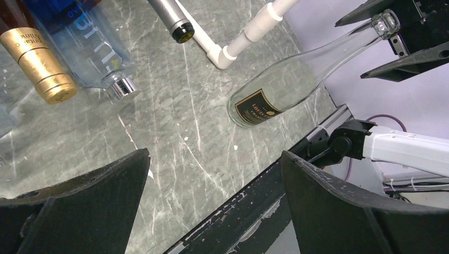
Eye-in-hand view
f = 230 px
To close the gap between the silver cap seen at 124,89 and the gold cap seen at 22,42 by moving only the silver cap seen at 124,89, which way should the arm slide it in the image, left or right?
Answer:
left
A person stands in front of the camera, facing it. Which of their hands, right or left, is farther from the blue bottle seen at 72,20?
Answer:
left
If the blue bottle seen at 72,20 were nudged away from the picture's centre line, which way would it travel, right or left?
Answer:
left
To crop this photo so the gold cap seen at 22,42 stays in but the silver cap seen at 124,89 is cut off, which side should I trim from, left or right?
Answer:
right
